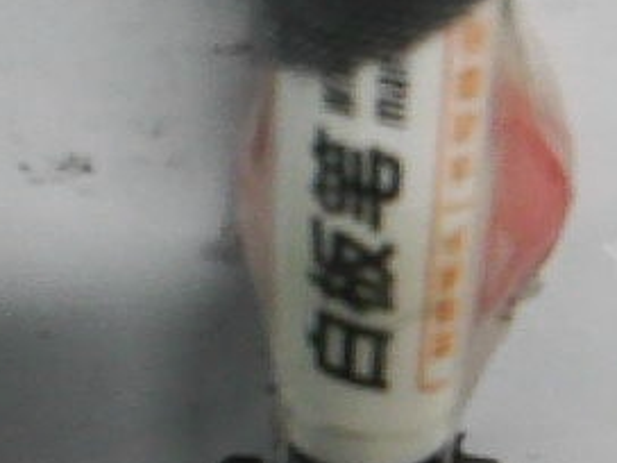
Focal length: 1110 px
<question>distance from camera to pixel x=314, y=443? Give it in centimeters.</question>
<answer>9.3 cm.</answer>
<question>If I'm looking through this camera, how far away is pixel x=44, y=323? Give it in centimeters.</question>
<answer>11.6 cm.</answer>
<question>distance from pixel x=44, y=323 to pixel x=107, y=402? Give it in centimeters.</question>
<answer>1.2 cm.</answer>
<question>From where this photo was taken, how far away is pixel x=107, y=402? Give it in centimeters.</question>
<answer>12.1 cm.</answer>
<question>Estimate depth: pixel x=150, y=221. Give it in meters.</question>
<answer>0.109 m.</answer>
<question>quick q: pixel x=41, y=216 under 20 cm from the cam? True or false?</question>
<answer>True.</answer>
